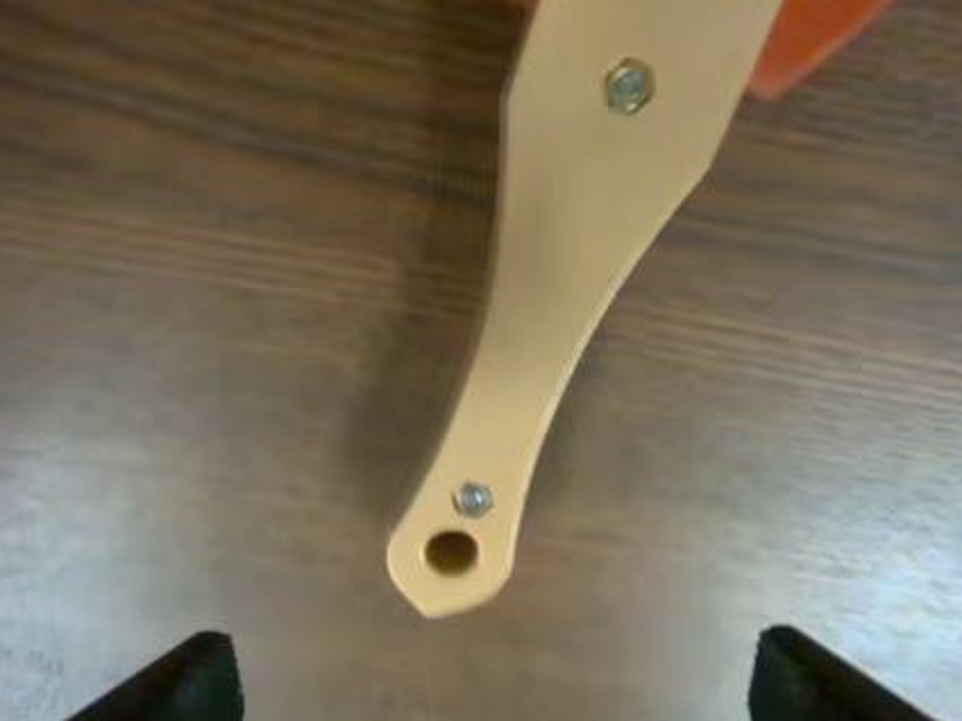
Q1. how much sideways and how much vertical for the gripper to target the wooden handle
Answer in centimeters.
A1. 2.0 cm to the right, 6.8 cm up

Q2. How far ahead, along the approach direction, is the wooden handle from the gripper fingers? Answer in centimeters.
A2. approximately 5.2 cm

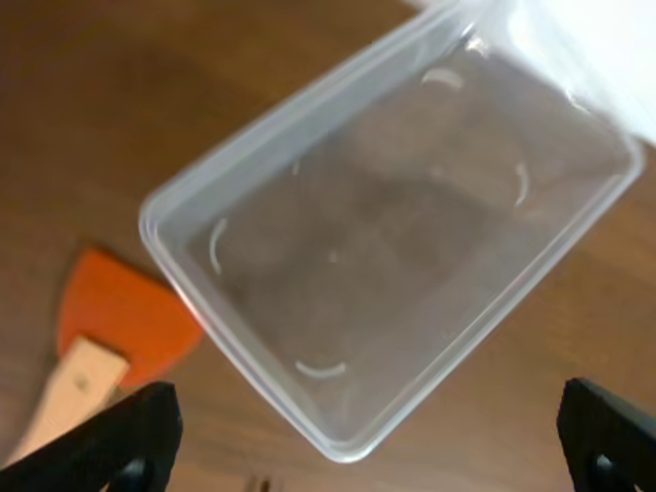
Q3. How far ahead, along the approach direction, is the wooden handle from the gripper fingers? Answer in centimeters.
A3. approximately 15.3 cm

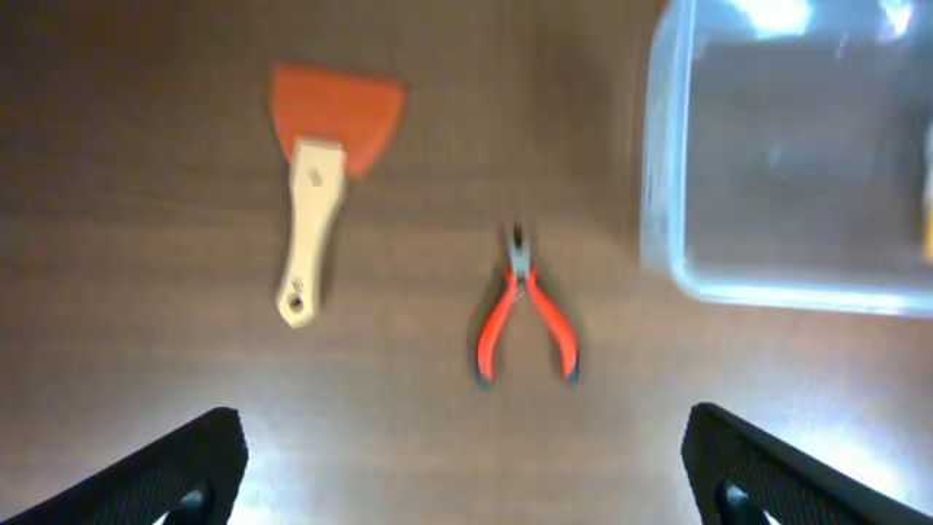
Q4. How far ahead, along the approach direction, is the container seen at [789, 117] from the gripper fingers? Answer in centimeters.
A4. approximately 25.9 cm

